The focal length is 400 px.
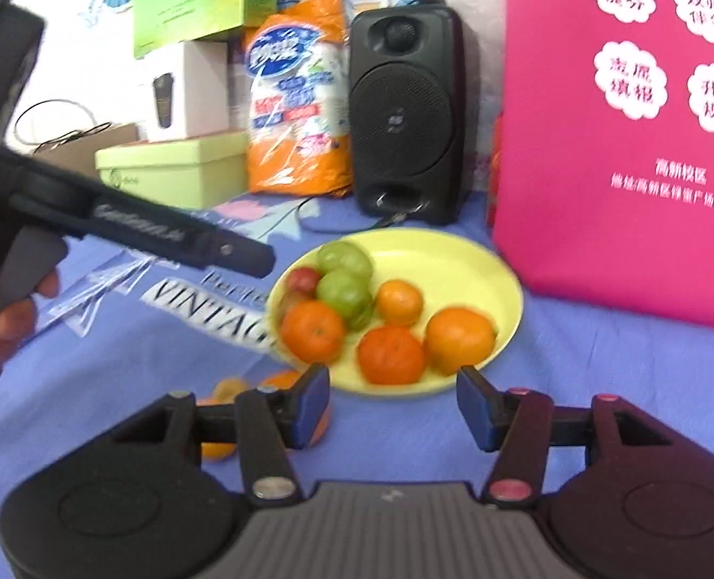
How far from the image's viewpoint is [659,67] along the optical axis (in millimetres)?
228

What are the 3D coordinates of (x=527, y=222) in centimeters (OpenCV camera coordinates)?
(12.6, -5.0, 27.8)

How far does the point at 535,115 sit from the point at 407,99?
142 mm

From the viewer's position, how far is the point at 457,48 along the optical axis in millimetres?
327

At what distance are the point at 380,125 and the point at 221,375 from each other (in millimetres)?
286

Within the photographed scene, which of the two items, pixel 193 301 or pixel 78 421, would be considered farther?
pixel 193 301

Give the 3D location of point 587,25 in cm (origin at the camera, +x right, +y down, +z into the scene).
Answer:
(19.1, -22.6, 24.5)

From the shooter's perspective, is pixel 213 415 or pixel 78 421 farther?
pixel 78 421

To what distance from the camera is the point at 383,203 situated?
1.439ft

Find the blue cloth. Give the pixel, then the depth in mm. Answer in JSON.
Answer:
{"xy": [629, 360], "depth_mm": 229}

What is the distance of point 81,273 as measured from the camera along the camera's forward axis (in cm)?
38.5

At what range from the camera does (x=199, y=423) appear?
0.283ft

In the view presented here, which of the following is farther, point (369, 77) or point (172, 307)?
point (369, 77)

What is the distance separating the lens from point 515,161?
0.27m

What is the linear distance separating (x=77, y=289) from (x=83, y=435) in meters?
0.21

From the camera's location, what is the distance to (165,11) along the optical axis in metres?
0.47

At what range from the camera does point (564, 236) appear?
27.2 centimetres

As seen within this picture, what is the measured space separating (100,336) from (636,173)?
46.0 centimetres

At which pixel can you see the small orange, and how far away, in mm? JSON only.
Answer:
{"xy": [398, 301], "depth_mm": 269}
